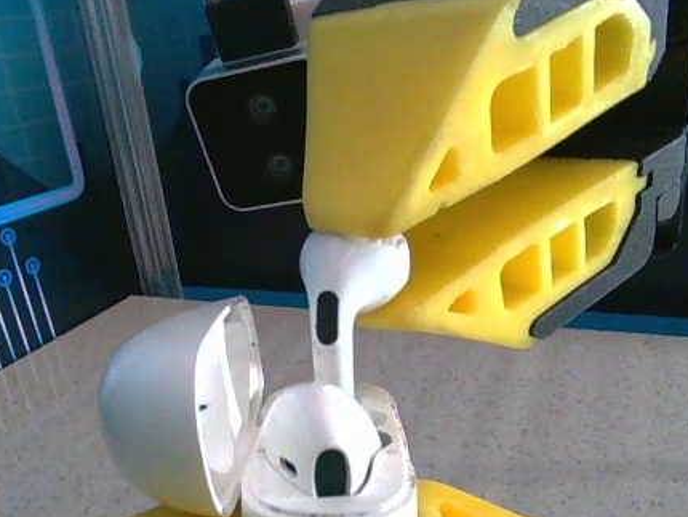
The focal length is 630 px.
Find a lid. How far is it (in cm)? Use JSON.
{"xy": [184, 386], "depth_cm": 6.5}
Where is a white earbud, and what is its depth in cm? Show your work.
Position in the image: (322, 442)
Edges: (264, 439), (380, 439)
Span in the image = 380 − 264 = 116 px
True span ≈ 1.3 cm
Depth = focal length × true span ÷ span in the image = 630 × 1.3 ÷ 116 = 7.1 cm
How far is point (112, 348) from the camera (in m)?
0.655
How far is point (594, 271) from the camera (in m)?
0.120
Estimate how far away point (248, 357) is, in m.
0.089
